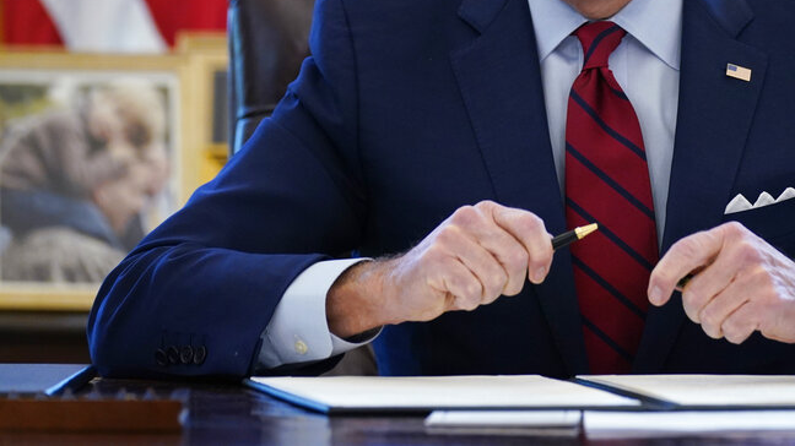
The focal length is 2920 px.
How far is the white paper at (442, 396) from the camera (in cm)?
253.7
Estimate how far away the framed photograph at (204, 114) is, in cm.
612.1
